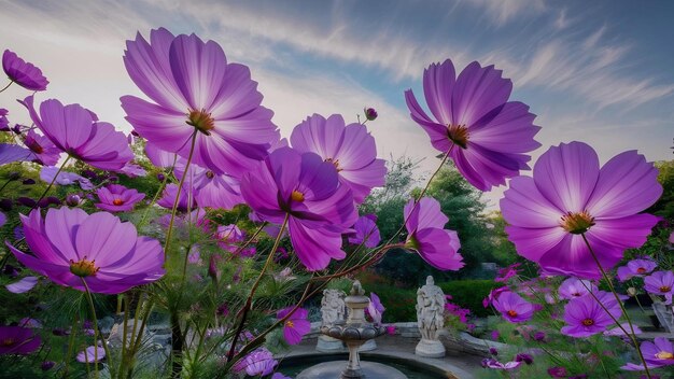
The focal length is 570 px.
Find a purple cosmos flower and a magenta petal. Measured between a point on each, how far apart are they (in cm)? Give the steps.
Purple cosmos flower: pixel (89, 251), depth ≈ 25.1 cm
Magenta petal: pixel (625, 186), depth ≈ 29.4 cm
Gap across the image ≈ 26.0 cm
Depth gap = 29.4 - 25.1 = 4.3 cm
Straight-line distance = √(gap across the image² + depth gap²) = √(26.0² + 4.3²) = 26.4 cm
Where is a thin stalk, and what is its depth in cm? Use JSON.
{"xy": [255, 288], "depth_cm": 27.1}
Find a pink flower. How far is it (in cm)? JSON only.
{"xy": [580, 209], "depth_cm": 30.6}
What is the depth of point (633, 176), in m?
0.292
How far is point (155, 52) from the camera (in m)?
0.266
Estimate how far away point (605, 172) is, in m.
0.301
